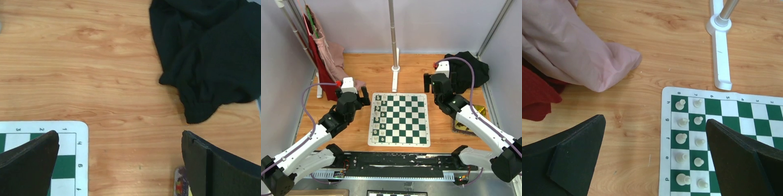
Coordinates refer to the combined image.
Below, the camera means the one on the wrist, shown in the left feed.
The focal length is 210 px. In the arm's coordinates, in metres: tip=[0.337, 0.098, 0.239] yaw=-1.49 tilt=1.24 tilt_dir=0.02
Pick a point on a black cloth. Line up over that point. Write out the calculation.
Black cloth: at (216, 47)
Going straight down, the gripper lands at: (103, 168)
Error right in the picture ≈ 0.172 m
Error up in the picture ≈ 0.186 m
Picture right, in the arm's axes = (cos(yaw), sin(yaw)) = (cos(-1.49), sin(-1.49)) = (0.081, -0.997)
Picture up, in the arm's axes = (-sin(yaw), cos(yaw)) = (0.997, 0.081)
Move = error right * picture right + error up * picture up = 0.172 * (0.081, -0.997) + 0.186 * (0.997, 0.081) = (0.199, -0.156) m
Goal = tip + move = (0.337, 0.098) + (0.199, -0.156) = (0.536, -0.058) m
Length of the move = sqrt(0.199^2 + (-0.156)^2) = 0.253 m
Already lined up (within 0.02 m)? 0.253 >= 0.02, so no
